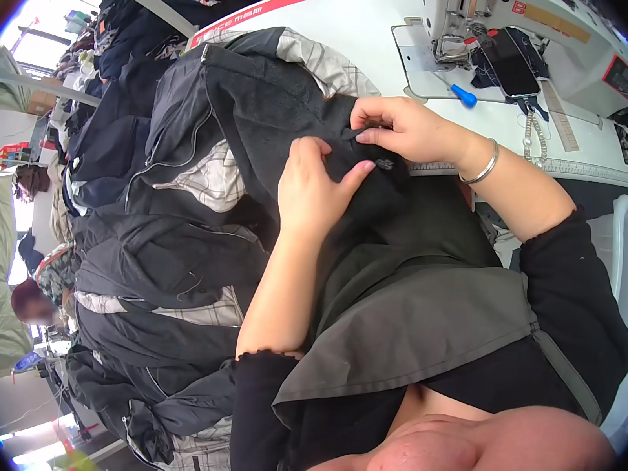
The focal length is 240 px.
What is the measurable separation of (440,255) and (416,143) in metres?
0.22

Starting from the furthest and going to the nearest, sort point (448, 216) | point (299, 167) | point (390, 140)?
point (448, 216) > point (299, 167) > point (390, 140)

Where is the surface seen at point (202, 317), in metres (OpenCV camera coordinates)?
(-0.211, 0.155, 0.406)

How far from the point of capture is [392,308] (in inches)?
9.19

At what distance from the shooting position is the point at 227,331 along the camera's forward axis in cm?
40.4

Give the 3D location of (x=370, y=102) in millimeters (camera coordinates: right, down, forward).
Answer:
(57, -135, 214)

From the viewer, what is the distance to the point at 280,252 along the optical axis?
297 mm

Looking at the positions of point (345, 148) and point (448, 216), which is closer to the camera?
point (345, 148)

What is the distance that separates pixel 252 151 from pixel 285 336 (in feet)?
0.84

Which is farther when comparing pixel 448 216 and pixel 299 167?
pixel 448 216

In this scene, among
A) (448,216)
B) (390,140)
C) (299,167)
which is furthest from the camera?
(448,216)

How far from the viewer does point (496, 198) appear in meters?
0.22

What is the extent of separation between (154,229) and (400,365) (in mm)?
454

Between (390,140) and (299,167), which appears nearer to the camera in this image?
(390,140)

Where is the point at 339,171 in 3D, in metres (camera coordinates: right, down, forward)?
(0.032, -0.082, 0.302)

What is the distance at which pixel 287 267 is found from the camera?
0.943 feet

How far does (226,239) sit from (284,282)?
252mm

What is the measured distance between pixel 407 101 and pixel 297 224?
18.1 cm

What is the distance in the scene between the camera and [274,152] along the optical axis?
31.8cm

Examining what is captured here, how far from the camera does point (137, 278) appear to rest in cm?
35.0

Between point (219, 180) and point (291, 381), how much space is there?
31.5cm

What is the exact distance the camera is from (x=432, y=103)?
29.9 centimetres

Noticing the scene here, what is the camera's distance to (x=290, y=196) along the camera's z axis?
277mm
